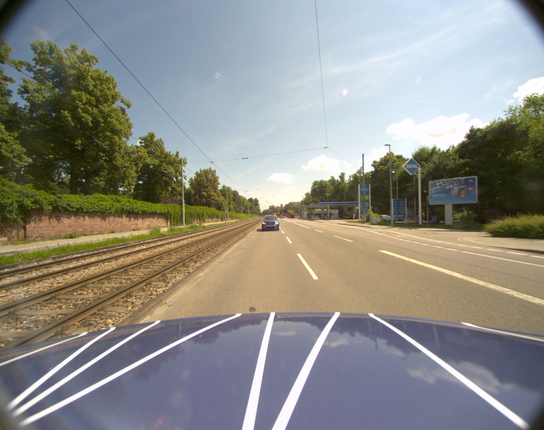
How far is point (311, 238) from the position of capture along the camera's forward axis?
13.0m

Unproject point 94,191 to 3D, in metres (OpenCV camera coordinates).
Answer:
(-18.32, -2.62, 19.58)

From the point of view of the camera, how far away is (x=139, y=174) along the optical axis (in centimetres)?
2999

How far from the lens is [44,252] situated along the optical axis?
8.80 meters

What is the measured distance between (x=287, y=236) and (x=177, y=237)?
351 inches

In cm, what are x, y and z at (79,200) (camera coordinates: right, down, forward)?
(-1434, -121, 1415)

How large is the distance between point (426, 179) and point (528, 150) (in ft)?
27.3

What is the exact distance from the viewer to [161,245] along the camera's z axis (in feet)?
40.0

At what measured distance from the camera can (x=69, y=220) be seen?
13.2 m

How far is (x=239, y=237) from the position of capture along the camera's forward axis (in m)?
14.4

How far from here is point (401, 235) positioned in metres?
15.2

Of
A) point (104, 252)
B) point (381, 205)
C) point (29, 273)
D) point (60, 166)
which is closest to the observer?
point (29, 273)

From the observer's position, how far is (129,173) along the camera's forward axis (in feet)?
69.5

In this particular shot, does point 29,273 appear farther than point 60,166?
No

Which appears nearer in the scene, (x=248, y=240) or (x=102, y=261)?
(x=102, y=261)

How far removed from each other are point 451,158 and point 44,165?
4290 centimetres

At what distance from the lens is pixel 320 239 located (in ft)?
40.2

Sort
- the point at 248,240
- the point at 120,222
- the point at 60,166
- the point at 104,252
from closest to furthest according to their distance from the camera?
the point at 104,252
the point at 248,240
the point at 120,222
the point at 60,166

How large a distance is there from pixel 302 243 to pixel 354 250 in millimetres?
3144

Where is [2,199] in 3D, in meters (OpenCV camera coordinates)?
(-13.47, -0.87, 9.52)

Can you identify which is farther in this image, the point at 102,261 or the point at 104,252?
the point at 104,252

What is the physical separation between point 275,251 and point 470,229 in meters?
22.8

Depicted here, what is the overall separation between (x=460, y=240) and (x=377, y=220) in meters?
20.5
